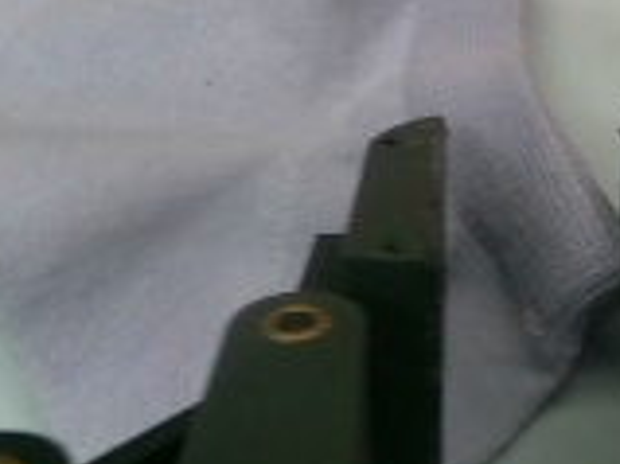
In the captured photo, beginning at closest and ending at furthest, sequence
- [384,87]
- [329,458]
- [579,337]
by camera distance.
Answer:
[329,458] → [579,337] → [384,87]

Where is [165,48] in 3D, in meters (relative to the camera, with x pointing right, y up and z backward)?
(-0.019, 0.025, -0.120)

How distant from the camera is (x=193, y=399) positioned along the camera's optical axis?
0.096m

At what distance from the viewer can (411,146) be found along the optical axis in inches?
3.55

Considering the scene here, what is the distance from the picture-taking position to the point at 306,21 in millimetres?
113

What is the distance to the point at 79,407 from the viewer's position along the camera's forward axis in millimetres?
98

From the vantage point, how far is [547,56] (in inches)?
4.82

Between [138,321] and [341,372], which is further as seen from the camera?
[138,321]

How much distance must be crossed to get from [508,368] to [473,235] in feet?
0.052

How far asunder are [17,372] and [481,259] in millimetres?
55

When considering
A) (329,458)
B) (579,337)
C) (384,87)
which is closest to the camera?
(329,458)

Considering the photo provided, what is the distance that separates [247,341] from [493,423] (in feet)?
0.119

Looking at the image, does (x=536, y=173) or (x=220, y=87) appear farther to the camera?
(x=220, y=87)

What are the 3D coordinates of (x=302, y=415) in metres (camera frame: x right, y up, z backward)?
(0.000, -0.012, -0.060)

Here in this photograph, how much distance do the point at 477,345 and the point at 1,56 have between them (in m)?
0.084

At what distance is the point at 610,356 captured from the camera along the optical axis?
87 mm

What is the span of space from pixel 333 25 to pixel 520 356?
0.052 m

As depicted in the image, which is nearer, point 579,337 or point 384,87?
point 579,337

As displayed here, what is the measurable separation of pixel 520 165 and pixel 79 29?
6.9 cm

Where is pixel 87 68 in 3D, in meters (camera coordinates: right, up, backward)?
(-0.030, 0.023, -0.124)

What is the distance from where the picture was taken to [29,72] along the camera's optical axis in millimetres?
128

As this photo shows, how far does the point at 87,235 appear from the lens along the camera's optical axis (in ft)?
0.334

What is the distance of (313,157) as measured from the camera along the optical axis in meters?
0.104
